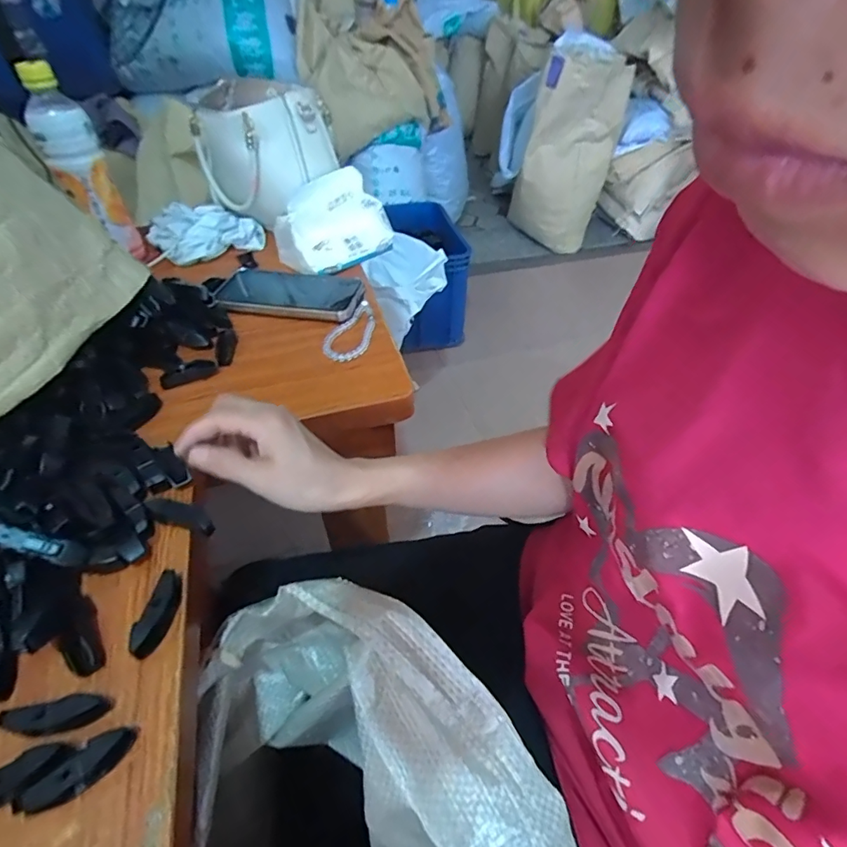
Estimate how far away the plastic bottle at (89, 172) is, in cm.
60.3
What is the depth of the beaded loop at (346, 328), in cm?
53.7
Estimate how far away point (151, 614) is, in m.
0.295
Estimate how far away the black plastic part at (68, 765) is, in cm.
24.5
